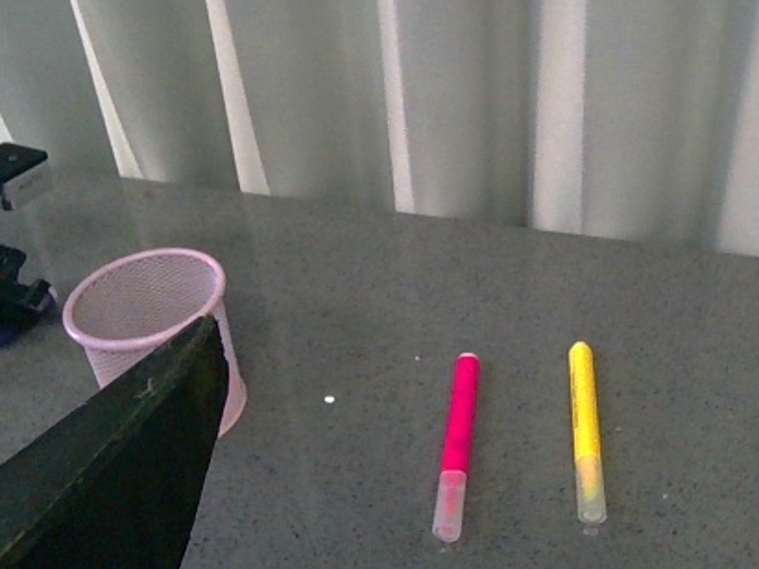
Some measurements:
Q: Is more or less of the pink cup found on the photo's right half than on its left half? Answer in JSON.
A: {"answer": "less"}
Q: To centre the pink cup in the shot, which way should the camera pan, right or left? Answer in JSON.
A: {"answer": "left"}
